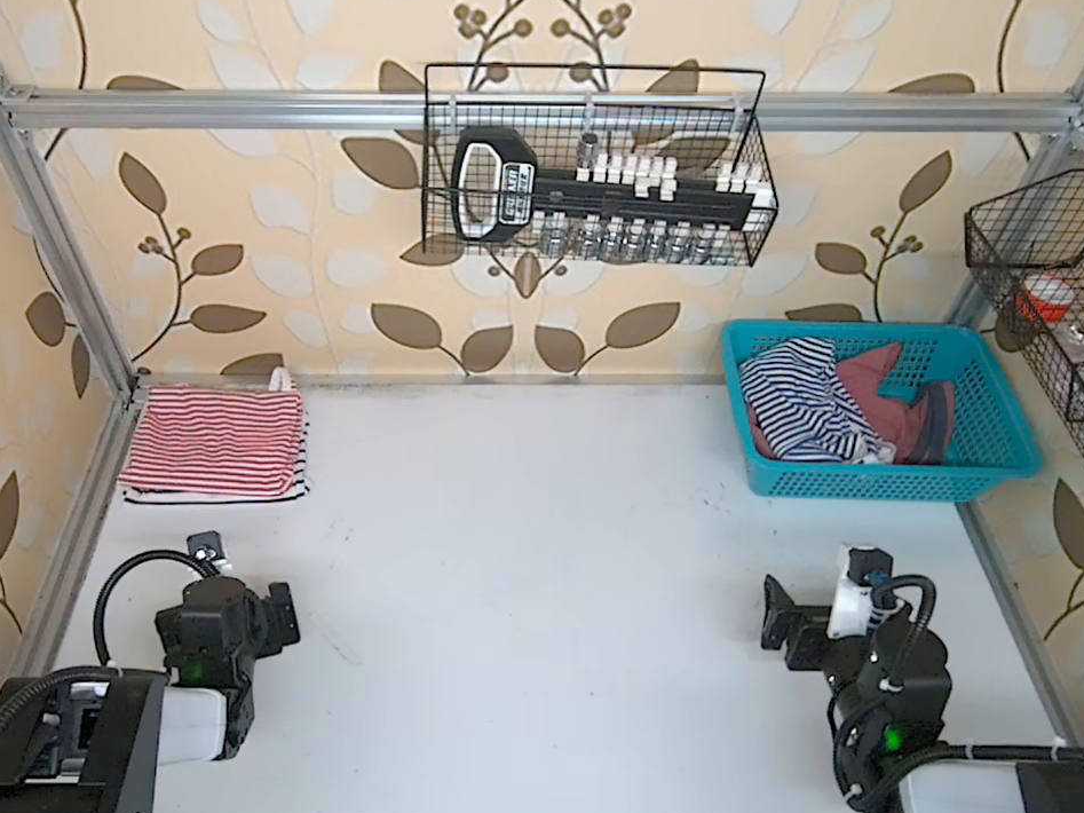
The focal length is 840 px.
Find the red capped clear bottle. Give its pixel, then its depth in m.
(1050, 296), 0.890 m
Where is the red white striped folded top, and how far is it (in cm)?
(189, 444), 112.0 cm
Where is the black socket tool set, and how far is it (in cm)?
(607, 206), 85.3 cm
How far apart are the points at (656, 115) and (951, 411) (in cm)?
59.2
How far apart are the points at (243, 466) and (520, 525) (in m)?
0.36
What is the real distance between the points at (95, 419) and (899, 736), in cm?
110.1
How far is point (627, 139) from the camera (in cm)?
95.6
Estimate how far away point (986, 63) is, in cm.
90.9
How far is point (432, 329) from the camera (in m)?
1.20
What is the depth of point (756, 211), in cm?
85.0
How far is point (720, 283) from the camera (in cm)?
114.0
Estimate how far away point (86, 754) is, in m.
0.52
